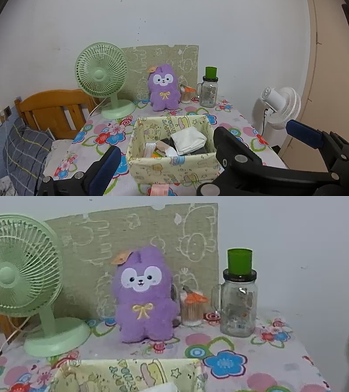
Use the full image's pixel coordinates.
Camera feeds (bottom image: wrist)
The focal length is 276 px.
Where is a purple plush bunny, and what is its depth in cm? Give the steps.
Position in the image: (144, 300)
Opposite edges: (116, 301), (171, 291)
Apparent size = √((171 - 116)² + (301 - 291)²) = 56 px
Actual size ≈ 12.8 cm
Distance = focal length · actual size / apparent size = 276 · 12.8 / 56 = 63.1 cm
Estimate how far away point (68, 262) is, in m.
0.68
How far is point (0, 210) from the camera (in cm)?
59.9
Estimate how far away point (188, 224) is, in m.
0.63
